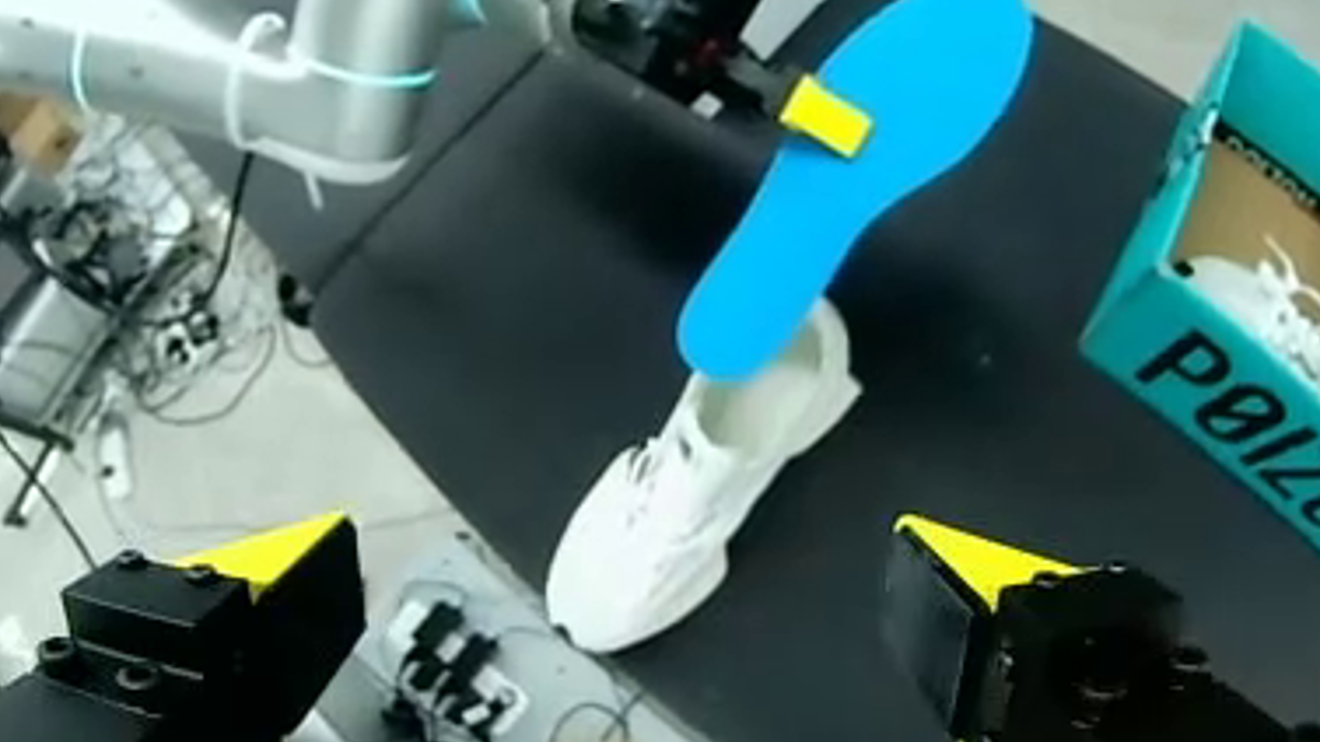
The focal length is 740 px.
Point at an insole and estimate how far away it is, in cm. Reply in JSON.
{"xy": [849, 166], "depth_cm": 35.8}
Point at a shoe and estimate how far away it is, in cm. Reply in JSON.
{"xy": [677, 495], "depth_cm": 42.8}
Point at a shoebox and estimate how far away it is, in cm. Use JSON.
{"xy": [1255, 435], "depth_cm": 38.5}
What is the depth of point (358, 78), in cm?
40.7
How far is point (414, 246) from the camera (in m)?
0.681
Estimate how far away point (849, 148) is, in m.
0.352
